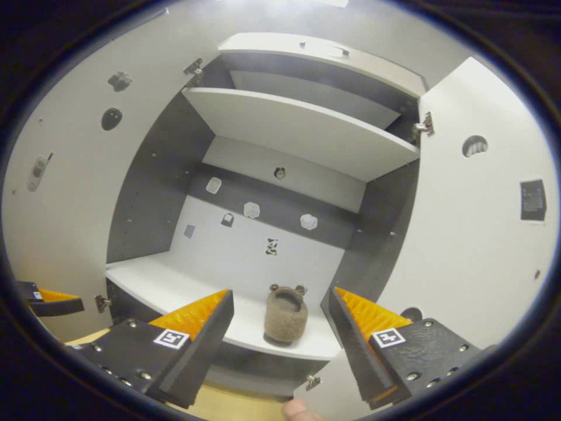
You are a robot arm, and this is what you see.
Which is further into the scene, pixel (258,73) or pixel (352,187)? pixel (352,187)
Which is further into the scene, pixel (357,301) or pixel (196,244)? pixel (196,244)
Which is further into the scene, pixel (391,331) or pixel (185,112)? pixel (185,112)
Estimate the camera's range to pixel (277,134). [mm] 419
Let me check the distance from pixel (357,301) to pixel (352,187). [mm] 476
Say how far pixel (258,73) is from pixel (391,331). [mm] 587
